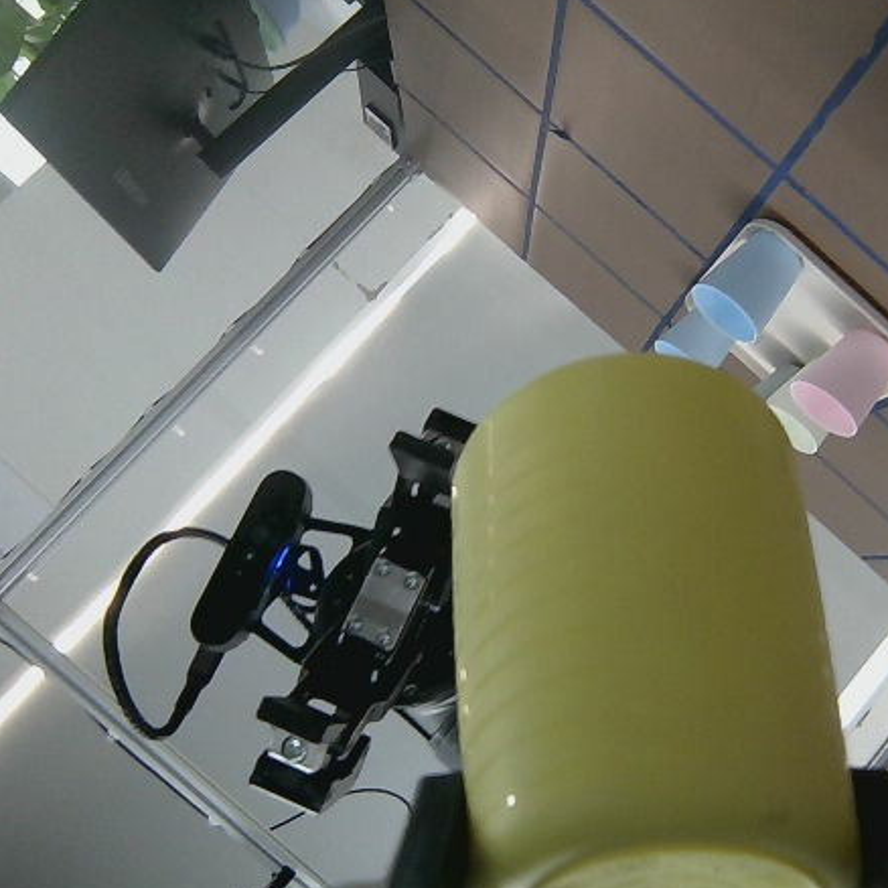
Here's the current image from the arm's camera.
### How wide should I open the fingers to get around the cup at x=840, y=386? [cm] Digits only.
6.6

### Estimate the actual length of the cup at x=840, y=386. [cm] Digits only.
10.0

